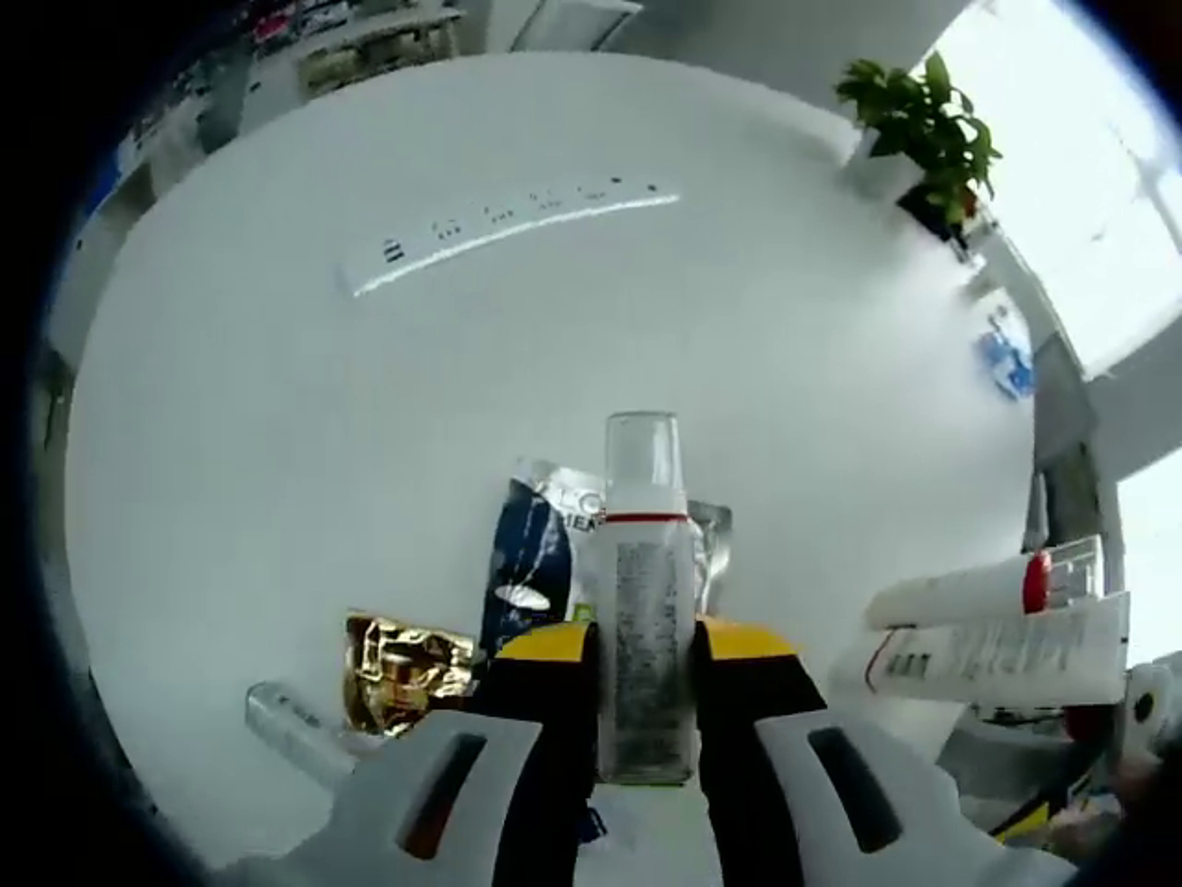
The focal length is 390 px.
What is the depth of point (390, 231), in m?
0.211
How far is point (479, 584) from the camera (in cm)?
16.4
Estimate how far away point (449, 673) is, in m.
0.144
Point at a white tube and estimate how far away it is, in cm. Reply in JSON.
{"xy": [641, 536], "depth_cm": 10.1}
